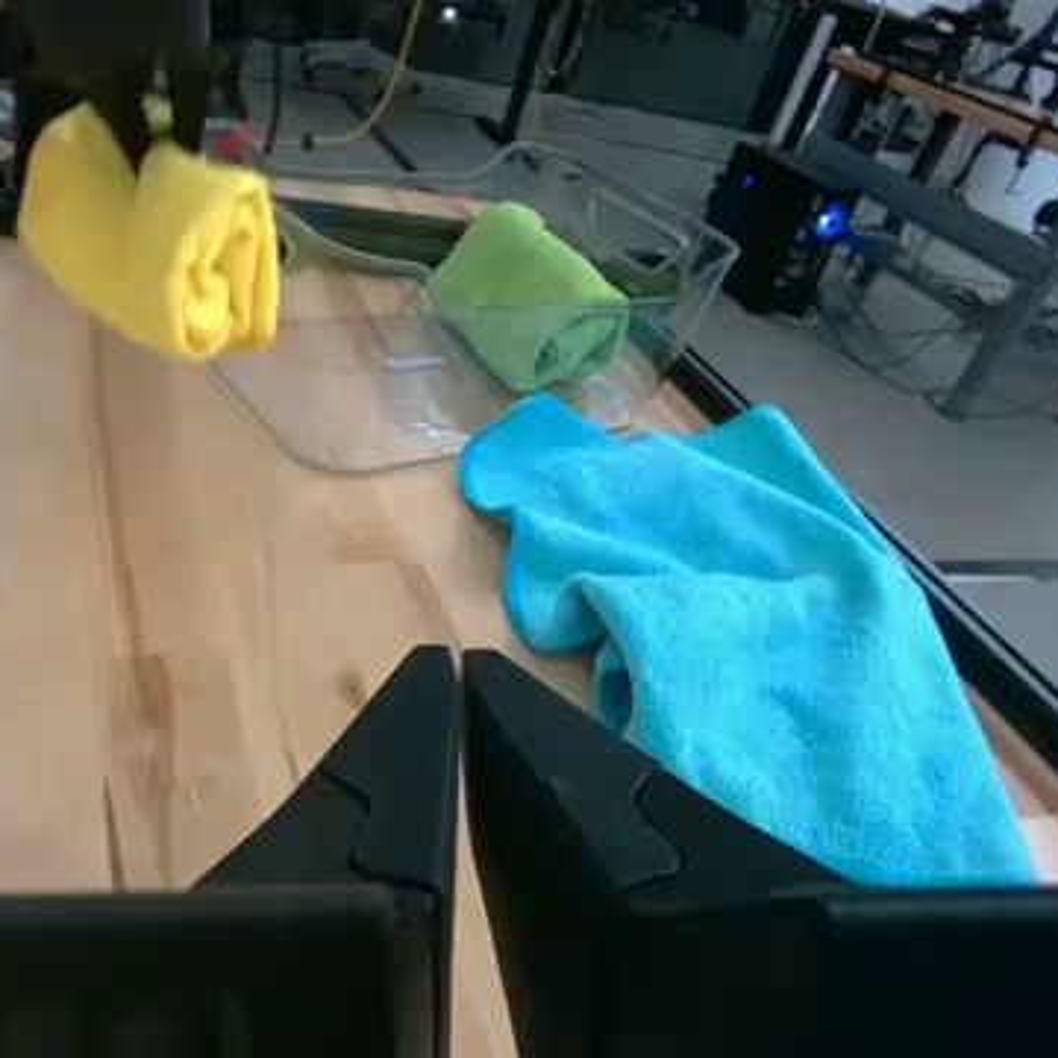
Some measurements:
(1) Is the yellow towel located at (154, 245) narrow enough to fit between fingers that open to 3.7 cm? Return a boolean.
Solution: false
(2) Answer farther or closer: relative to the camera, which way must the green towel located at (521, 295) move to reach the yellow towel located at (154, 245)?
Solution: closer
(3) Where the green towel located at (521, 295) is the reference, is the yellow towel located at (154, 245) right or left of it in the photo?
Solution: left
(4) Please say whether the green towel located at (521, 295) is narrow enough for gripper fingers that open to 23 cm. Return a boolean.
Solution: true
